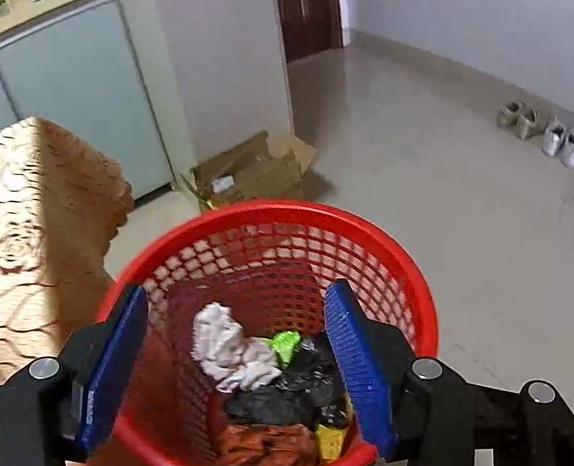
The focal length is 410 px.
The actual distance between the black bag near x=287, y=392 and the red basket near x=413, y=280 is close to 152mm.
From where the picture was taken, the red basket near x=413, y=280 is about 240mm away.
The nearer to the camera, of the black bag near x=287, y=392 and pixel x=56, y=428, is pixel x=56, y=428.
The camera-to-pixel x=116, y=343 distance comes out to 86mm.
